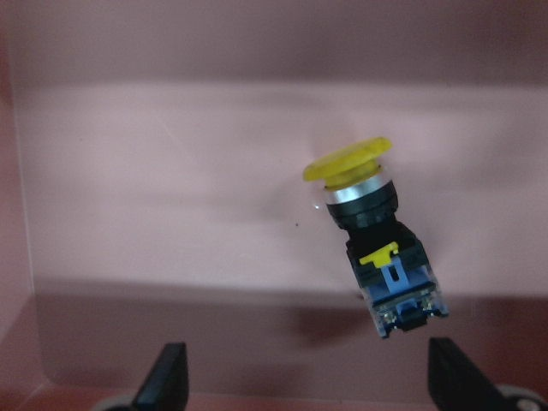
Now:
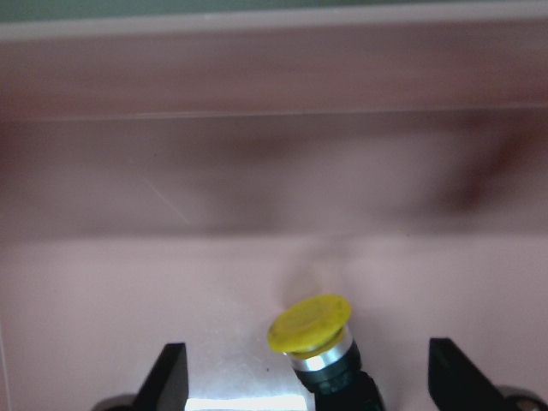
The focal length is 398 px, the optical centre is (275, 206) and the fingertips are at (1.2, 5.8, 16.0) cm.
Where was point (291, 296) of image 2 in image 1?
[325, 147]
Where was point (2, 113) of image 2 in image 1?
out of view
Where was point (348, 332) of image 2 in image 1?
[387, 170]
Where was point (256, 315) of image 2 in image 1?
[288, 166]
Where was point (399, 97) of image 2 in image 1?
out of view
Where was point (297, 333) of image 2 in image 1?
[337, 159]
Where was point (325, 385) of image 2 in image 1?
[363, 216]
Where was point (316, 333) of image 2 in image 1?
[358, 155]
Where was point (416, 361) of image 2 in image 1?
[455, 217]
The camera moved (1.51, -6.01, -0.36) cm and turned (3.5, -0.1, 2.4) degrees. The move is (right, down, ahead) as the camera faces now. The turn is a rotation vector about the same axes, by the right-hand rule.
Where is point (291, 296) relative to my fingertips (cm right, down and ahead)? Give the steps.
Same point in image 1: (325, 147)
Lens distortion: small
With the camera's turn undone = (325, 147) rotated by (-3.5, 0.1, -2.4) degrees = (323, 170)
Shift in y = 170 - 296 = -126 px
Pixels from centre = 170 - 206 = -36 px
Depth = (focal length * move down - pixels from centre * move ahead) / shift = (398 * (-6.01) - (-36) * (-0.36)) / (-126) = (-2391.98 - 12.96) / (-126) = -2404.94 / (-126) = 19.1 cm
Right of the camera = (x - centre x) * depth / focal length = (291 - 275) * 19.1 / 398 = 0.8 cm
Down from the camera = (y - centre y) * depth / focal length = (296 - 206) * 19.1 / 398 = 4.3 cm
From the fingertips = (right, down, depth) - fingertips = (0.8, 4.3, 19.1) - (1.2, 5.8, 16.0) = (-0.4, -1.5, 3.1) cm
Between the fingers? no
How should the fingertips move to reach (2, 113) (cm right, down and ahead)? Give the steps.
Same point in image 1: out of view, so can't triangulate
Depth by eye ≈ 17.2 cm
Right of the camera = (x - centre x) * depth / focal length = (2 - 275) * 17.2 / 398 = -11.8 cm
Down from the camera = (y - centre y) * depth / focal length = (113 - 206) * 17.2 / 398 = -4.0 cm
From the fingertips = (right, down, depth) - fingertips = (-11.8, -4.0, 17.2) - (1.2, 5.8, 16.0) = (-13.0, -9.8, 1.2) cm
Between the fingers? no
